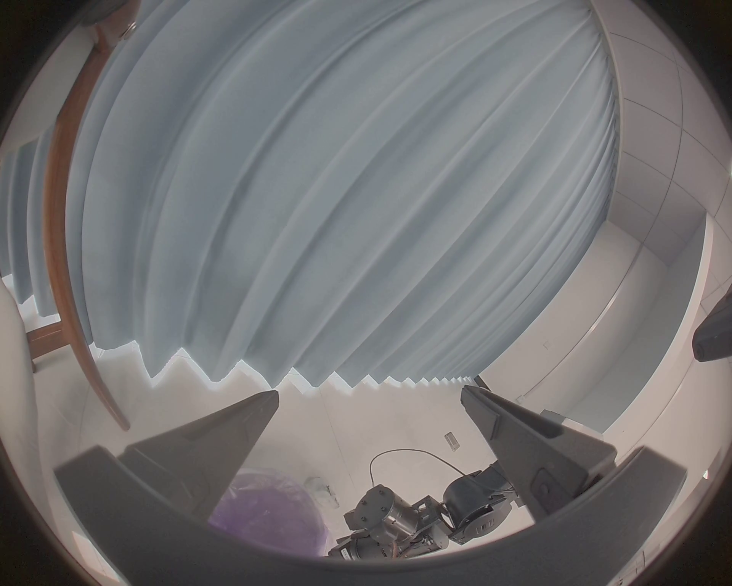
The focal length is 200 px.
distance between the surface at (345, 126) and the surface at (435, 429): 137.1 centimeters
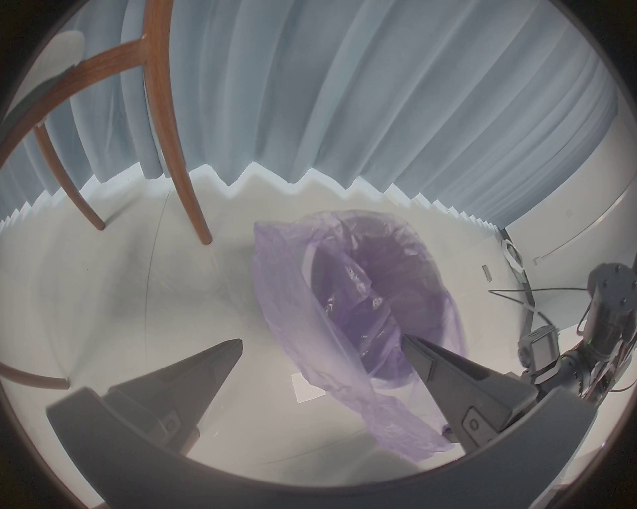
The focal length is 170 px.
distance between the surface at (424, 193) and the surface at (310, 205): 65.9 centimeters
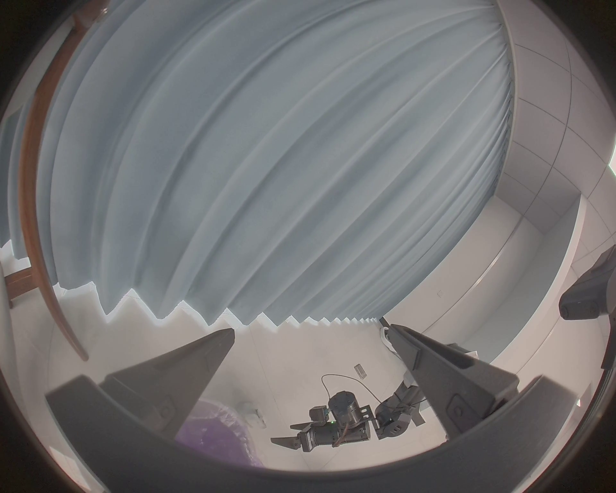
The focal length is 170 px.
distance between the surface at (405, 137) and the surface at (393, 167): 12.4 centimeters
